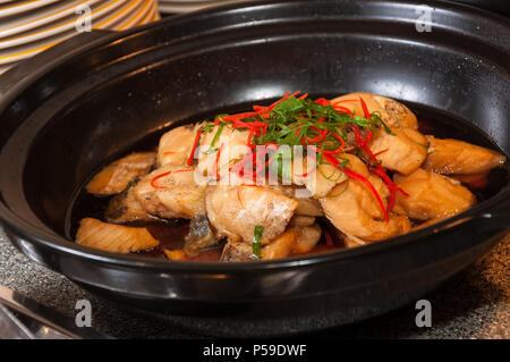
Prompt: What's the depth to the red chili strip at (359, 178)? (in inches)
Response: 22.6 inches

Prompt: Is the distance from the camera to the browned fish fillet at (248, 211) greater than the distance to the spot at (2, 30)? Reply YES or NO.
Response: NO

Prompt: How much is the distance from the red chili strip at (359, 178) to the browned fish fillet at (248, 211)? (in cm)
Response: 7.5 centimetres

